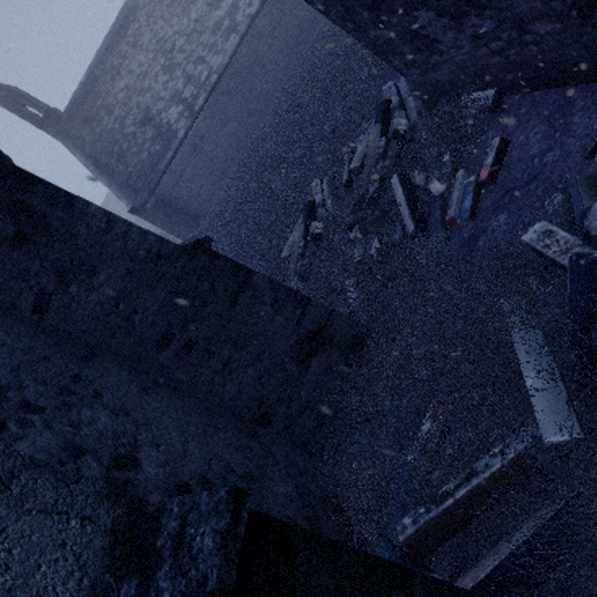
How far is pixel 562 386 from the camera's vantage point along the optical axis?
2.91 metres

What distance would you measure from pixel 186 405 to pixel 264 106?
22899mm

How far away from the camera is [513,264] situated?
158 inches

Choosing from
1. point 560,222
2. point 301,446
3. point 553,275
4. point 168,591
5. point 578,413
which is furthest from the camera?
point 301,446

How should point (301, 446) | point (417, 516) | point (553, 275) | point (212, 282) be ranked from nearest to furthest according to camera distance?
point (417, 516) < point (553, 275) < point (212, 282) < point (301, 446)

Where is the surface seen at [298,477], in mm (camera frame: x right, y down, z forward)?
(0, 1423, 4352)

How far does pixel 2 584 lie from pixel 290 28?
26.3 m

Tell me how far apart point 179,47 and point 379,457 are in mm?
25936

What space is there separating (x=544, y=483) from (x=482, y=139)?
13.3 feet

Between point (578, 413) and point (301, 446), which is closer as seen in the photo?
point (578, 413)

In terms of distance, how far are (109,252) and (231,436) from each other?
1.78 metres

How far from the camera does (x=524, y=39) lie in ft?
14.5

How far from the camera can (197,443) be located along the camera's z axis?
3.94 meters

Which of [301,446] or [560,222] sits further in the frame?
[301,446]

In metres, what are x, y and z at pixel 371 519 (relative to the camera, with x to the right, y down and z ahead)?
(0.55, 1.63, 4.05)

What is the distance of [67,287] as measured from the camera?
411 centimetres

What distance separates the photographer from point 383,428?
4566 mm

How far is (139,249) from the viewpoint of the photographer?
427 cm

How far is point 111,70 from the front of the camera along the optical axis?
1077 inches

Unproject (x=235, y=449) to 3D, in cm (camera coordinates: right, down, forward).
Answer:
(-49, 115, 416)

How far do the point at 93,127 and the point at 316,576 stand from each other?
29900 millimetres

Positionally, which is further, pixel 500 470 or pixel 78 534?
pixel 500 470

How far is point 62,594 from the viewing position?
133 centimetres
